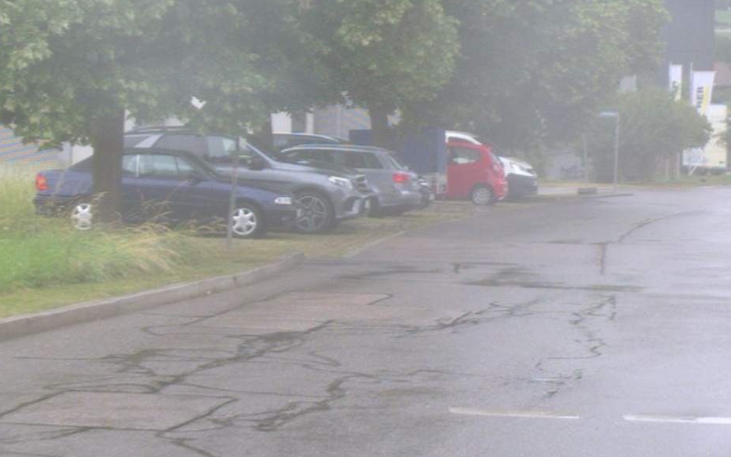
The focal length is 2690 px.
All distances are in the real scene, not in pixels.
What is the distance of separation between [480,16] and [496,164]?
526 inches

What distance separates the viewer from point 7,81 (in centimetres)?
3031

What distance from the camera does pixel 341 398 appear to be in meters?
15.9

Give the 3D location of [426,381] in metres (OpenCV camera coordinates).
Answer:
(0.39, 0.96, 17.12)

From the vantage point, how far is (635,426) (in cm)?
1497

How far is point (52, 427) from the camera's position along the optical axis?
13894 millimetres

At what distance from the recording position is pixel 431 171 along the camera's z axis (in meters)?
52.5

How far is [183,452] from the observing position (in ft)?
42.6

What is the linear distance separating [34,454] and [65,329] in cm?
681

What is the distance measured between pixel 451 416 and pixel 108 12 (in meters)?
13.8

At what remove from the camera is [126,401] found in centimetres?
1500

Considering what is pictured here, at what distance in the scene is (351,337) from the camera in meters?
20.0

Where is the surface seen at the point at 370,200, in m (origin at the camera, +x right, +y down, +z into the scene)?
(0.08, -0.45, 44.36)

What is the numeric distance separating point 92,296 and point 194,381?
6.15 meters

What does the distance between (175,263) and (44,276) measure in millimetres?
3588

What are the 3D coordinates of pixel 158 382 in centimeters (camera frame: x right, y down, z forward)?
(-127, 93, 1643)

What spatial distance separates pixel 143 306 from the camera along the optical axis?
2156 cm
